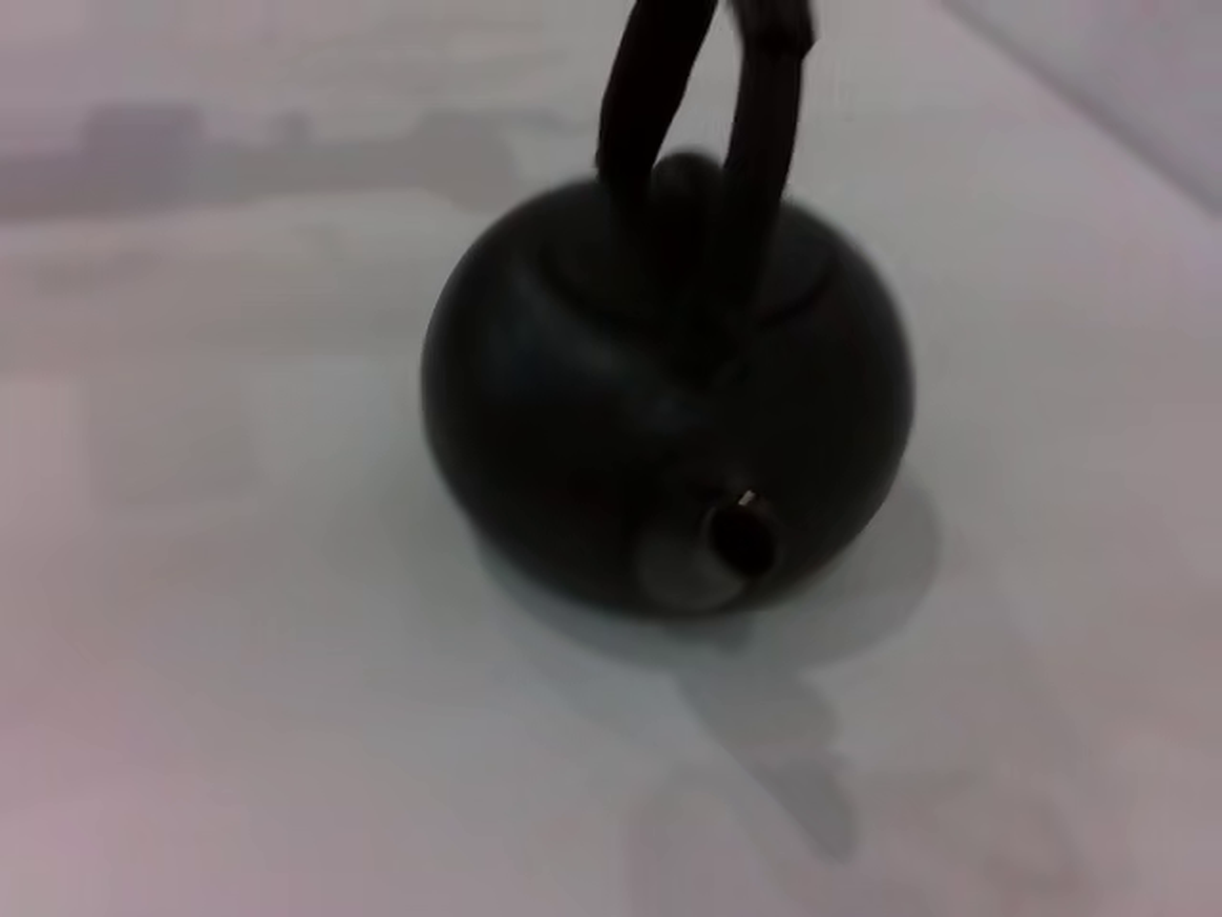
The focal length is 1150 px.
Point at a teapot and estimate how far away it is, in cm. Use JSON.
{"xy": [659, 409], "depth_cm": 24.4}
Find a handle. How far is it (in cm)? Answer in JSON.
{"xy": [766, 130], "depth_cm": 22.0}
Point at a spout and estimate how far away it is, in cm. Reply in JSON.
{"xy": [736, 541], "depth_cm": 20.5}
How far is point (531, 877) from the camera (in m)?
0.245
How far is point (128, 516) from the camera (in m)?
0.315
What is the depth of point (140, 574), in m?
0.301
